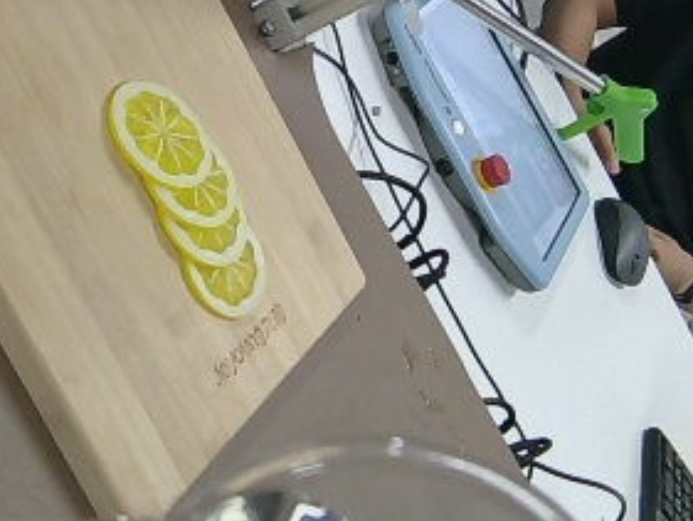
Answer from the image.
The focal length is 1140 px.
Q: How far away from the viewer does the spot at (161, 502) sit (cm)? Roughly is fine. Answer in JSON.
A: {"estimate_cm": 48}
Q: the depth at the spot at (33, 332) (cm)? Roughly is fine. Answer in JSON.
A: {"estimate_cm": 45}
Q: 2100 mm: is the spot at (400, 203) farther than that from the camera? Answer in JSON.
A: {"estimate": false}
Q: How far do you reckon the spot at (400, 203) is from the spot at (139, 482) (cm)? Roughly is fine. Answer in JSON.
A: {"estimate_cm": 48}
